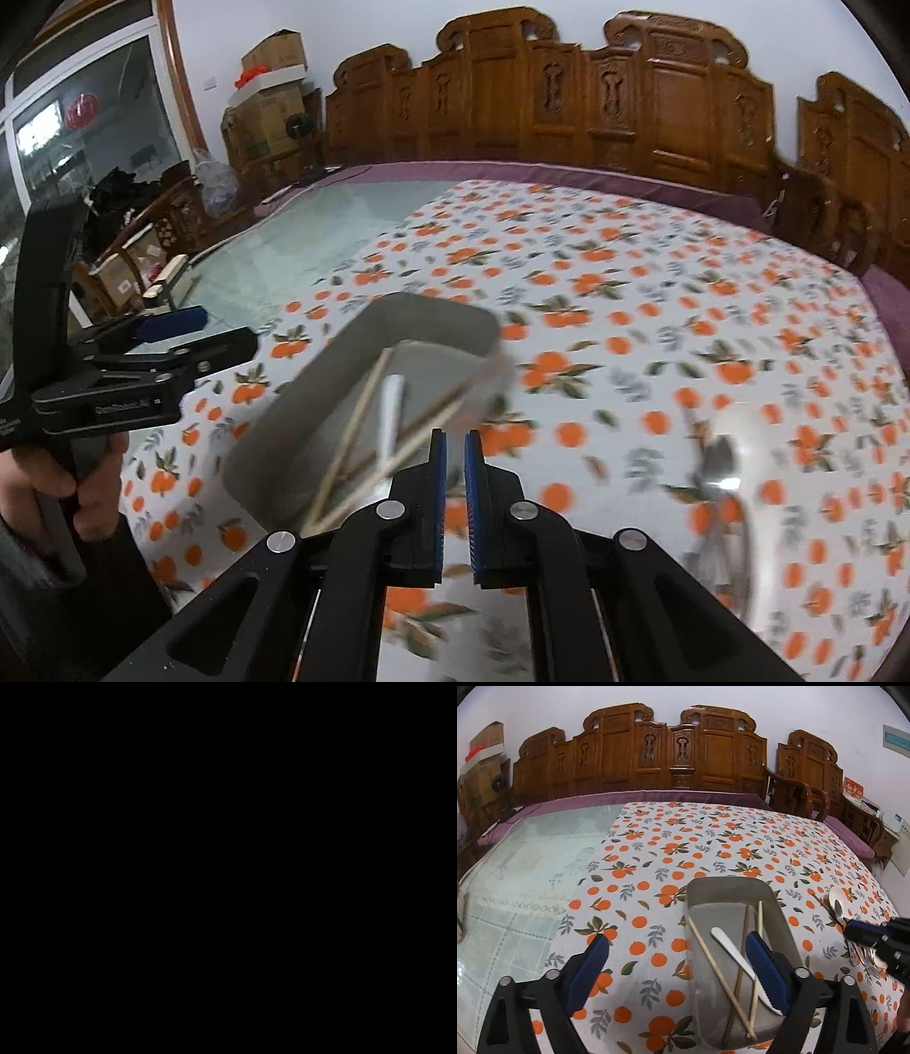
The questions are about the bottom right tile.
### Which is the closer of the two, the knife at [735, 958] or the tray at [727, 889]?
The knife, I think.

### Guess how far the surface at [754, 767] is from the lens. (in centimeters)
It's roughly 112.1cm from the lens.

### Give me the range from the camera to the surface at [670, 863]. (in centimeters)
The depth is 36.3cm.

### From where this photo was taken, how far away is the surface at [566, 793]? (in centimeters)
About 115.3cm.

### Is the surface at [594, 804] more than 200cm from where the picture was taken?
no

